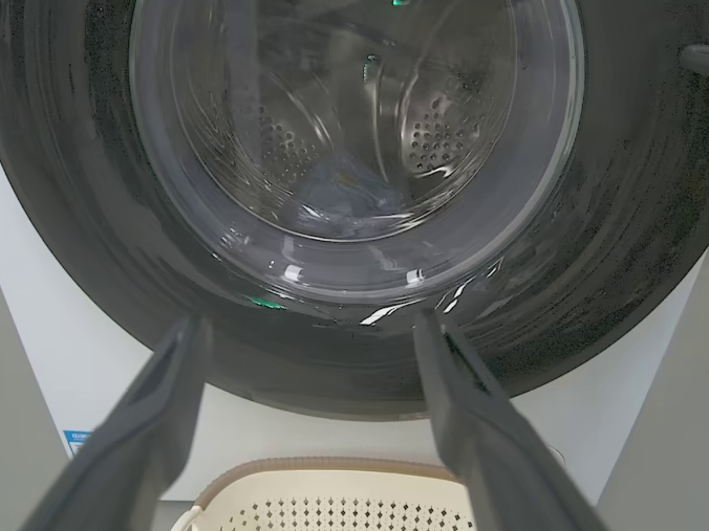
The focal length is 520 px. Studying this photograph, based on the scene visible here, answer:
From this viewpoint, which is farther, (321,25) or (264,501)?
(264,501)

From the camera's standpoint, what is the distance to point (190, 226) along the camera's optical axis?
0.391 m

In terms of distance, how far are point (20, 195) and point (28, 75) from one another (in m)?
0.080

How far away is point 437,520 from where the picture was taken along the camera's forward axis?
1.591 ft

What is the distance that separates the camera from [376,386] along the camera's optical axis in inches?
15.77

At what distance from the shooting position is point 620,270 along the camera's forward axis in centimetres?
35.5

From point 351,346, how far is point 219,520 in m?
0.207

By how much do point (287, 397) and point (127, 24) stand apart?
0.959ft

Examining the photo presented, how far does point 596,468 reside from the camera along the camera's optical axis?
0.533m

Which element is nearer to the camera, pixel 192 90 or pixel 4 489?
pixel 192 90

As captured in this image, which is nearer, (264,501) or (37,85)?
(37,85)

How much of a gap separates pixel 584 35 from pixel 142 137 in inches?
11.88

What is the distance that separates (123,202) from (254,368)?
0.526 feet

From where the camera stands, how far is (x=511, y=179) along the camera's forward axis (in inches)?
14.54

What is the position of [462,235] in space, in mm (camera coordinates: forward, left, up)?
(403, -85, 23)

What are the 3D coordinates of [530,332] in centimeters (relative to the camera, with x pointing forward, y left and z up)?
(37.9, -12.8, -5.0)

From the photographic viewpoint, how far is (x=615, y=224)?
0.345 m

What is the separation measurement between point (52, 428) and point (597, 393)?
647mm

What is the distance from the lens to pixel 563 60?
325 millimetres

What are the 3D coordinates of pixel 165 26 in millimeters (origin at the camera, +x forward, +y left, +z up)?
(324, 127, 160)

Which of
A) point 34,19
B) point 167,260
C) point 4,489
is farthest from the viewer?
point 4,489

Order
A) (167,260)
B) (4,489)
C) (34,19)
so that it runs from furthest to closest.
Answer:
(4,489) > (167,260) > (34,19)

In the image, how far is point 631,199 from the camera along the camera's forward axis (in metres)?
0.335
